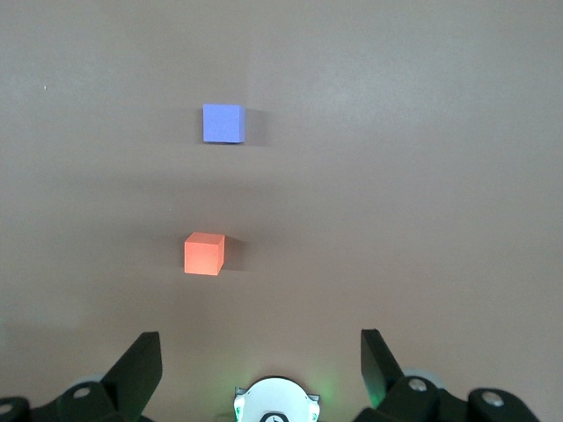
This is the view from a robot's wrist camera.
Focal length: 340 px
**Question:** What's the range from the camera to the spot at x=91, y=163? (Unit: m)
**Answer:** 0.647m

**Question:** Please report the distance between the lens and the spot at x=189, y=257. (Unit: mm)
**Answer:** 621mm

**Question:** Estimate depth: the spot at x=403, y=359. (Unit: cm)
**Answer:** 71.3cm

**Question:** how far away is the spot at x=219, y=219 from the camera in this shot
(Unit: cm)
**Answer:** 66.1cm

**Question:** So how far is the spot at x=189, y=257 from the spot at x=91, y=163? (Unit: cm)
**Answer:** 26.5cm

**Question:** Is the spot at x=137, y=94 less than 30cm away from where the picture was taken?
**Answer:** no

